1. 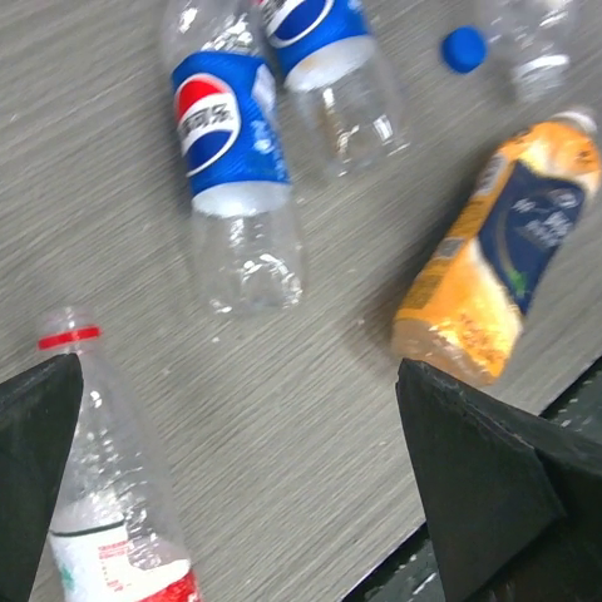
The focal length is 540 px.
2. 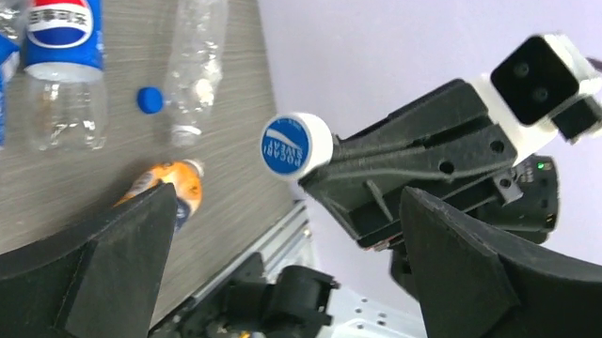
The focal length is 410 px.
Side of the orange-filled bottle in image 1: right.
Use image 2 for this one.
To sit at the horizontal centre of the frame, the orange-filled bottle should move right.
